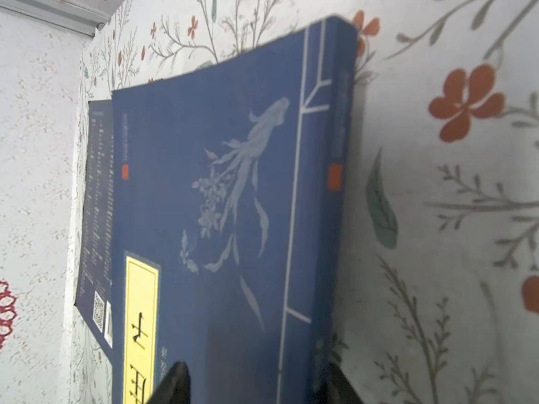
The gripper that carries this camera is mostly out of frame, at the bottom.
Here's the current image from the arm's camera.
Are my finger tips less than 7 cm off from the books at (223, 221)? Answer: Yes
